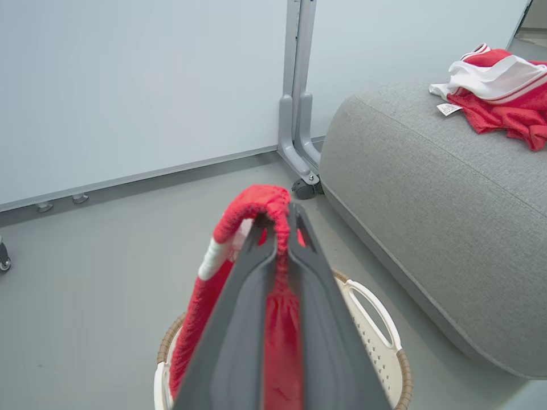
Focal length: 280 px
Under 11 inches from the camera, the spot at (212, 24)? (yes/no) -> no
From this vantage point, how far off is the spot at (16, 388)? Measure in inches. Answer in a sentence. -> The distance from the camera to the spot at (16, 388) is 17.3 inches.
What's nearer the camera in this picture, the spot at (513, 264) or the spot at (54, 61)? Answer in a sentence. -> When the spot at (513, 264) and the spot at (54, 61) are compared by distance to the camera, the closer is the spot at (513, 264).
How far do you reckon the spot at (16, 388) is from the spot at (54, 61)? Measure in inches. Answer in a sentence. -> The distance of the spot at (16, 388) from the spot at (54, 61) is about 23.3 inches.
